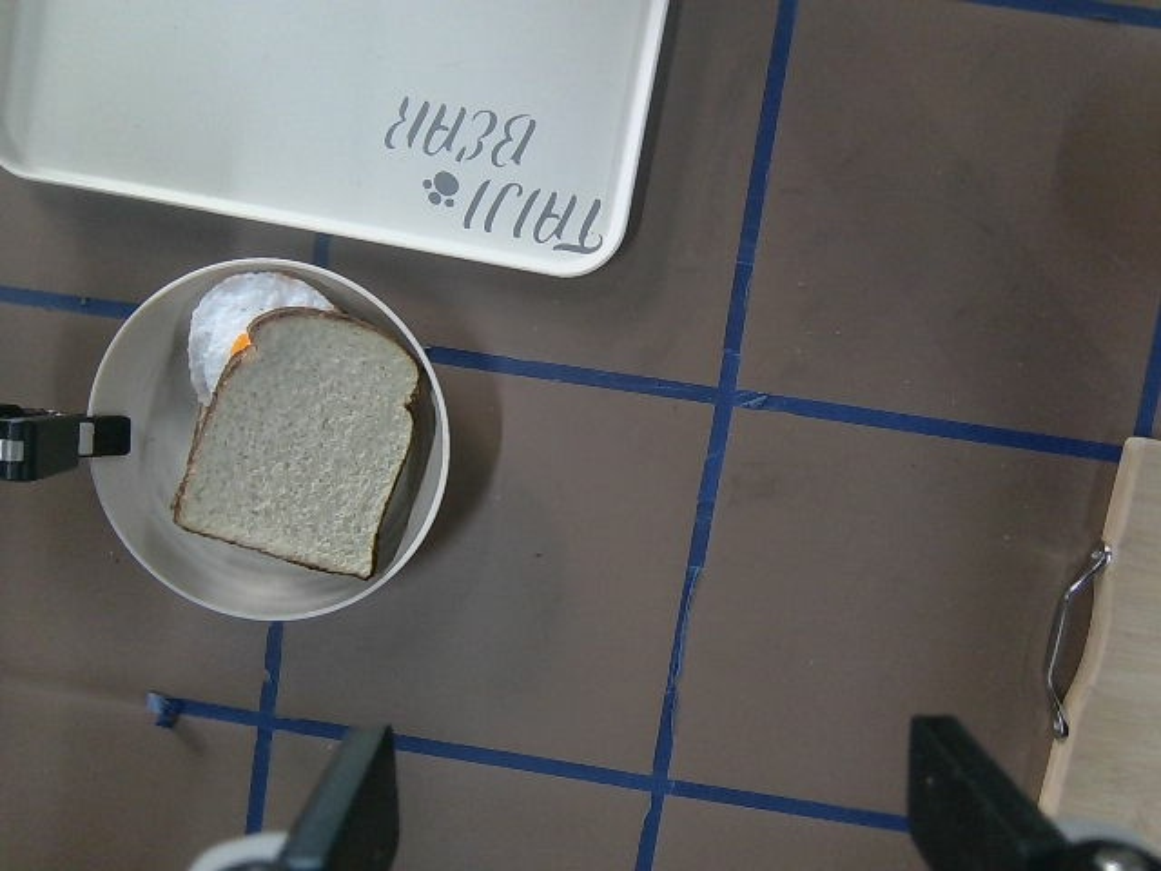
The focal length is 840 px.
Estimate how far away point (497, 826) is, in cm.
51.9
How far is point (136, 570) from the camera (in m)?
0.52
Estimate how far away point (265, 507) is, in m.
0.46
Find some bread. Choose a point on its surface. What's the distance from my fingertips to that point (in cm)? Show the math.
Where the fingertips would meet: pixel (647, 745), depth ≈ 16.0 cm
Bread: pixel (303, 430), depth ≈ 45.9 cm
Ahead = object depth - fingertip depth = 45.9 - 16.0 = 29.9 cm
Right of the fingertips ≈ -16.8 cm
Down from the fingertips ≈ -6.0 cm
Distance = sqrt(ahead^2 + right^2 + down^2) = sqrt(29.9^2 + (-16.8)^2 + (-6.0)^2) = 34.8 cm
